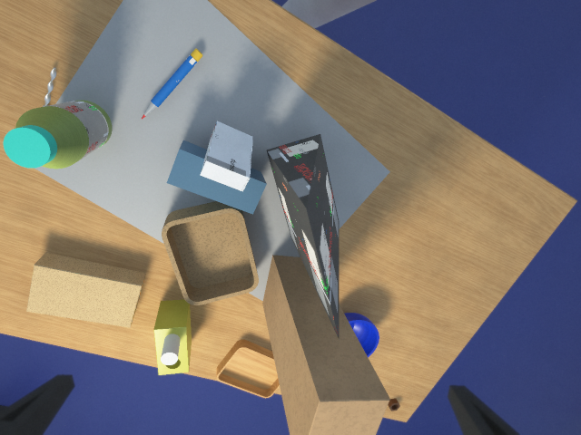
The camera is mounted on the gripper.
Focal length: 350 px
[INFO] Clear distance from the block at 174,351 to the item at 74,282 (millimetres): 27 millimetres
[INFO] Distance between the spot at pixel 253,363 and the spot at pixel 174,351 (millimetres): 175 millimetres
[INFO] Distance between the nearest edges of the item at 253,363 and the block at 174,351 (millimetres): 59 millimetres
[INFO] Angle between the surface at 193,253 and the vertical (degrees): 90°
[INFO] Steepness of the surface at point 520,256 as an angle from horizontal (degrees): 0°
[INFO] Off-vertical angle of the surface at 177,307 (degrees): 0°
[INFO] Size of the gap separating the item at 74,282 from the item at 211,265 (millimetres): 43 millimetres
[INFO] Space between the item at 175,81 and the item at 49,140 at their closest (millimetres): 32 millimetres
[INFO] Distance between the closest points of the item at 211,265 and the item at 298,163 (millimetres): 51 millimetres
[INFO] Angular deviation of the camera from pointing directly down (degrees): 25°
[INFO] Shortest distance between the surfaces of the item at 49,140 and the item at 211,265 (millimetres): 104 millimetres
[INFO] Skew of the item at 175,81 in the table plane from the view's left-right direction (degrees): 45°
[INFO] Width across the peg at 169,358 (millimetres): 19 millimetres
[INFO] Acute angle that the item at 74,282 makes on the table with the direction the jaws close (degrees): 21°
